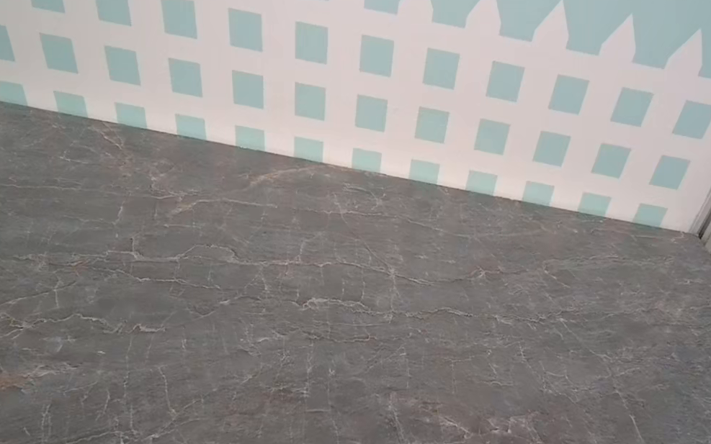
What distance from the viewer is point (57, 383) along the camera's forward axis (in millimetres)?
251

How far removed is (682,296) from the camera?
1.130 feet

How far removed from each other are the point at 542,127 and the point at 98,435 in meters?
0.412

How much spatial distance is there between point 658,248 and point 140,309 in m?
0.408

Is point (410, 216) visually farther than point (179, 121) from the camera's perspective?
No

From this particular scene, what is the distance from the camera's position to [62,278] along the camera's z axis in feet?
1.030

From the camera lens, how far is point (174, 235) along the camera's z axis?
35.8cm

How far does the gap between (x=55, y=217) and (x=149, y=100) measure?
0.195 m

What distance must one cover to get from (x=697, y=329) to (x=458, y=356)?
0.188m

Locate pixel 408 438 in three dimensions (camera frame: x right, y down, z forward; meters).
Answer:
(0.027, 0.102, 0.232)

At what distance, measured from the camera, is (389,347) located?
283mm

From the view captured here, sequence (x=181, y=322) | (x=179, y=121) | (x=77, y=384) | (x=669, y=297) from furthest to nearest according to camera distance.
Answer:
(x=179, y=121), (x=669, y=297), (x=181, y=322), (x=77, y=384)

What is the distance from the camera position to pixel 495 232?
398 millimetres

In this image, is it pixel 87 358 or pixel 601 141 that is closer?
pixel 87 358

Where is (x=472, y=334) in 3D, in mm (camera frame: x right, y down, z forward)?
(75, 67, 296)

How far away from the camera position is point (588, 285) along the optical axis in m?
0.347

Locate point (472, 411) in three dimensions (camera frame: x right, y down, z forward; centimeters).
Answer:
(6.4, 9.6, 24.7)

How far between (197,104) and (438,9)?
0.250 meters

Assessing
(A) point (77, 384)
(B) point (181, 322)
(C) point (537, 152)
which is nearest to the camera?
(A) point (77, 384)

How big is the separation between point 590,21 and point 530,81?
0.214 feet

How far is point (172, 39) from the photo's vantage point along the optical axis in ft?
1.626

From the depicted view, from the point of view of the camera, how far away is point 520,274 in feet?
1.155

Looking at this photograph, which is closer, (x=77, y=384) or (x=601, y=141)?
(x=77, y=384)
